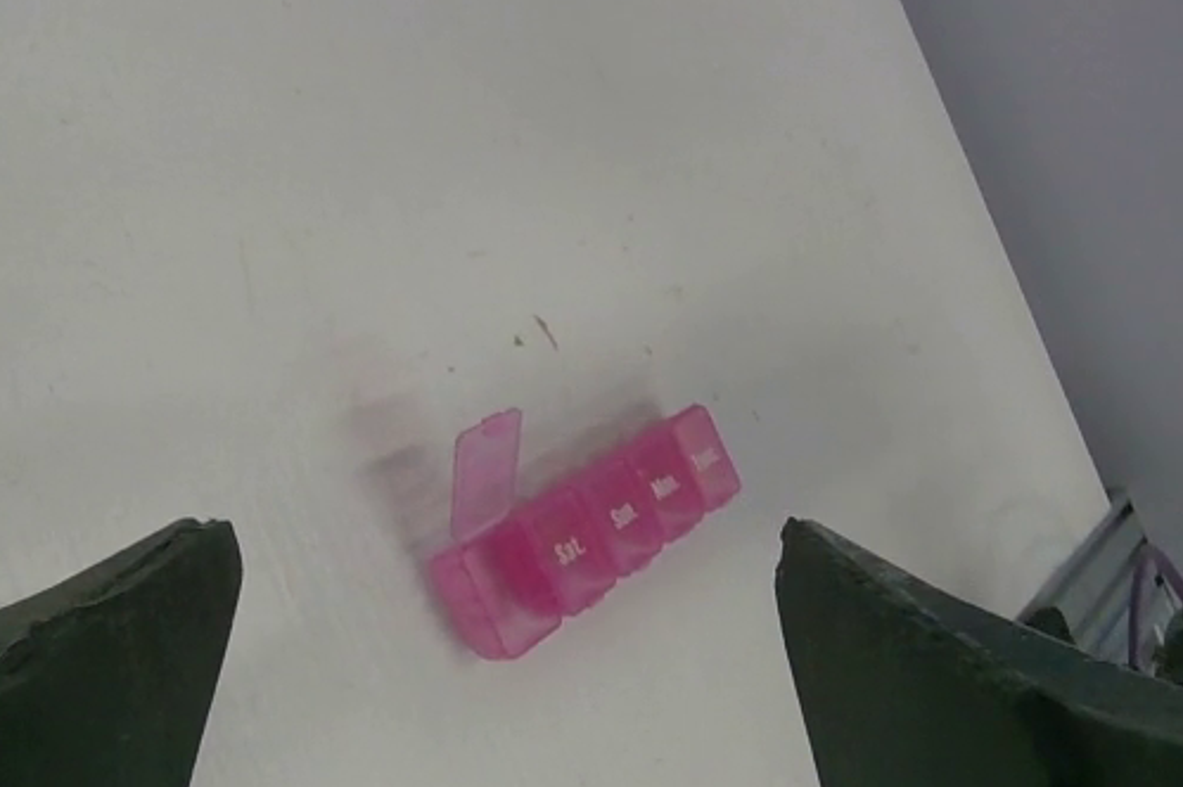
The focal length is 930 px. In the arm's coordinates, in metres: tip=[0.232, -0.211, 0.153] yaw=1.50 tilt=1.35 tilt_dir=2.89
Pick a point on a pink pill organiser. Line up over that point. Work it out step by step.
Pink pill organiser: at (529, 565)
Spot straight below the gripper: (197, 647)
Offset right in the picture ≈ 0.096 m
Offset up in the picture ≈ 0.035 m
Picture right, in the arm's axes = (cos(yaw), sin(yaw)) = (cos(1.50), sin(1.50)) = (0.071, 0.997)
Picture up, in the arm's axes = (-sin(yaw), cos(yaw)) = (-0.997, 0.071)
Move = offset right × picture right + offset up × picture up = 0.096 × (0.071, 0.997) + 0.035 × (-0.997, 0.071) = (-0.028, 0.098) m
Goal = tip + move = (0.232, -0.211) + (-0.028, 0.098) = (0.204, -0.113) m
Length of the move = √((-0.028)² + 0.098²) = 0.102 m
Lined up before moving (within 0.02 m)? 0.102 ≥ 0.02, so no
